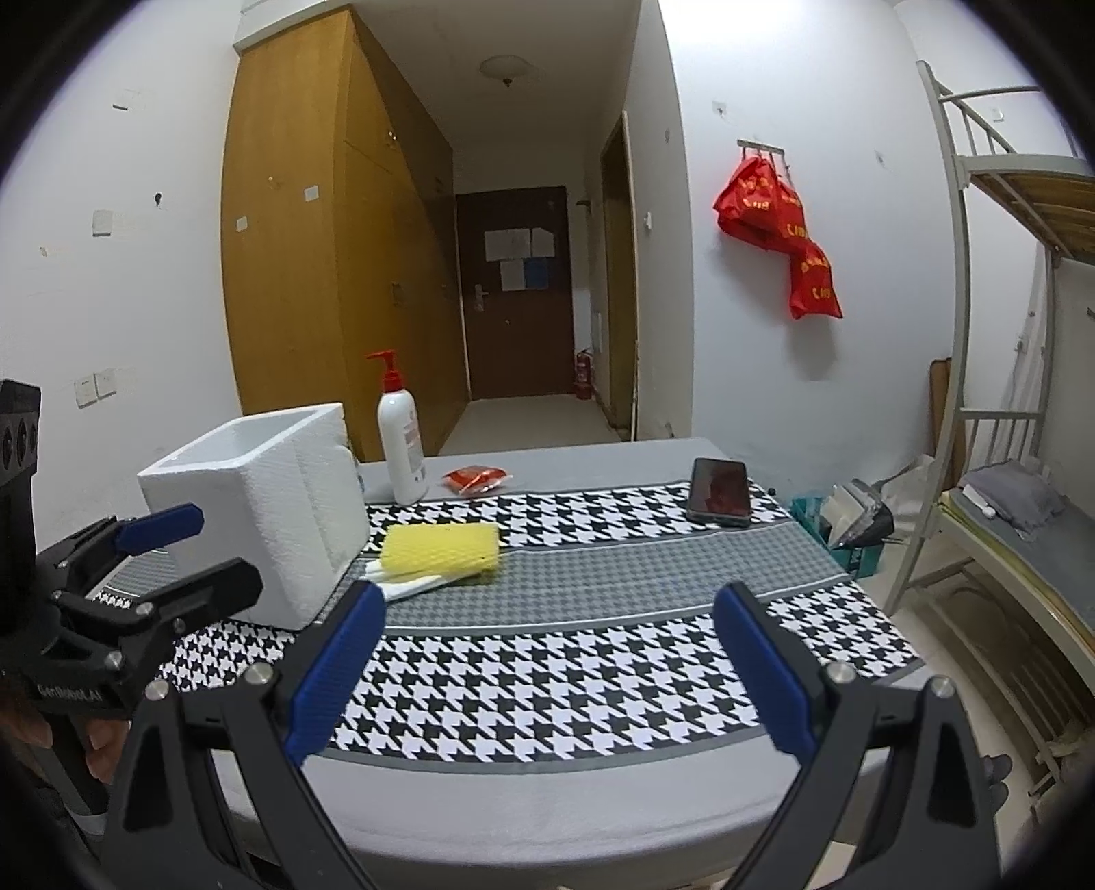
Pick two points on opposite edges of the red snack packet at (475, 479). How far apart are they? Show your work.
Actual size ≈ 8.2 cm
Edges: (447, 486), (506, 472)
Size in pixels = √((506 − 447)² + (486 − 472)²) = 61 px
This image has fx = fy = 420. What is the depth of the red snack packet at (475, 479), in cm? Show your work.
Distance = focal length × actual size ÷ size in pixels = 420 × 8.2 ÷ 61 = 56.5 cm
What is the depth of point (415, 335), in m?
2.318
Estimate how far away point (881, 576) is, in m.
1.244
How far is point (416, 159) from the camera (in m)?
2.063
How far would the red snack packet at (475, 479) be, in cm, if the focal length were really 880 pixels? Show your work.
Distance = focal length × actual size ÷ size in pixels = 880 × 8.2 ÷ 61 = 118.3 cm
